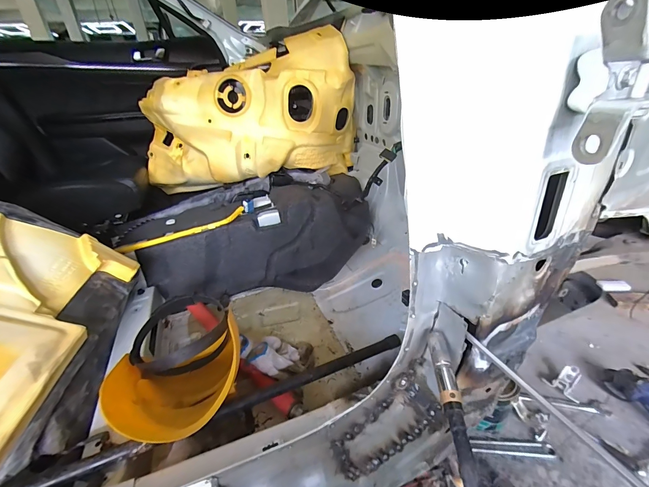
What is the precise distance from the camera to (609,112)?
224mm

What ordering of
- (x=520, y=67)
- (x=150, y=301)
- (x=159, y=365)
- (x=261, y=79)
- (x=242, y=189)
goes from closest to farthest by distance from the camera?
1. (x=520, y=67)
2. (x=159, y=365)
3. (x=150, y=301)
4. (x=261, y=79)
5. (x=242, y=189)

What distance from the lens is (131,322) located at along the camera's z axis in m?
0.839

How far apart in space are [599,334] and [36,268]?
1.850m

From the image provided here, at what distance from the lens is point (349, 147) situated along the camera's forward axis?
1288 millimetres

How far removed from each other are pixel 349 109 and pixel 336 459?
3.557 feet

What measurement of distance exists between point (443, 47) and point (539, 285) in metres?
0.303

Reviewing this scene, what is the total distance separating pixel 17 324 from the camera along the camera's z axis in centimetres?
61.4

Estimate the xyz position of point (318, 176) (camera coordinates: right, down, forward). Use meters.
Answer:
(-0.021, -0.235, 1.098)

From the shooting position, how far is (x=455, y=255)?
395mm

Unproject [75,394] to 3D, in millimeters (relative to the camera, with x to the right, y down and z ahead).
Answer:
(-490, 297, 615)

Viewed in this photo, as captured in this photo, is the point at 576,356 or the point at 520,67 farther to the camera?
the point at 576,356

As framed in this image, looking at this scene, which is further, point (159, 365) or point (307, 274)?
point (307, 274)

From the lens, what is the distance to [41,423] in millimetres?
545

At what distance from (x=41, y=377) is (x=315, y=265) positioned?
0.678 m

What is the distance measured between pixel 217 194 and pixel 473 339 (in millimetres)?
1039

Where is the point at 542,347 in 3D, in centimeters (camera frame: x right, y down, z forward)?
(84.0, 40.1, 120.7)

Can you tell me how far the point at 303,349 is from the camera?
2.521ft

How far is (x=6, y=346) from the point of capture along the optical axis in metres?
0.568

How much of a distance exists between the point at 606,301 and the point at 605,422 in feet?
2.265

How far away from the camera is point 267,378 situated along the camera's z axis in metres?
0.664

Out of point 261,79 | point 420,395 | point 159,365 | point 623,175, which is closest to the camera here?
point 623,175

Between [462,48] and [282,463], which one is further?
[282,463]
